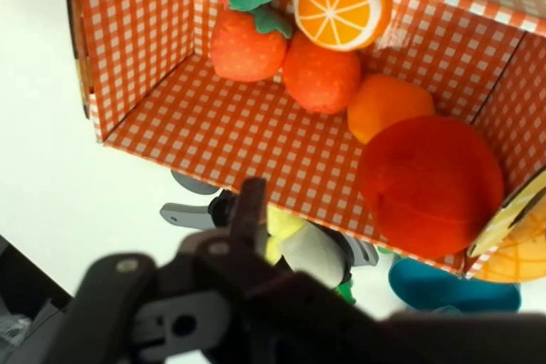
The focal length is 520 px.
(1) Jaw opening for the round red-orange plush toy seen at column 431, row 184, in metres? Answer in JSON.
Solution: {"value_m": 0.074}
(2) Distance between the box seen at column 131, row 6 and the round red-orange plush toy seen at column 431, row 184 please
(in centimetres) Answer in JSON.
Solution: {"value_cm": 20.2}
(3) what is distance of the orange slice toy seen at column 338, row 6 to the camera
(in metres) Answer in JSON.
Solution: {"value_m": 0.292}
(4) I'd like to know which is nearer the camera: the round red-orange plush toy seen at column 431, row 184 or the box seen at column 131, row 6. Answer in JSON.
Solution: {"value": "round red-orange plush toy"}
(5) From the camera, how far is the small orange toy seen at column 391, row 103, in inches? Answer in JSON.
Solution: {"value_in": 13.1}
